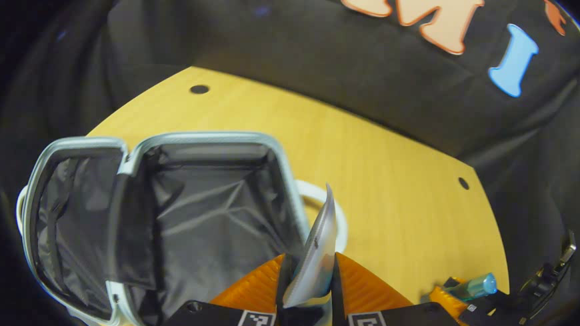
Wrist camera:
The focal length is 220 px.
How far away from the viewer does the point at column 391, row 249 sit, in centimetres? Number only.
30.2
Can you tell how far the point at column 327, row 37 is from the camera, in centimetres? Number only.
42.3
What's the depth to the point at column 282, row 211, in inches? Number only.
11.1
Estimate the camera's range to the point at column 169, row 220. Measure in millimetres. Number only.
250
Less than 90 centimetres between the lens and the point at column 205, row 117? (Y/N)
Y
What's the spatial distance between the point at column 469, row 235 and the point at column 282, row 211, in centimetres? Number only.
46.1
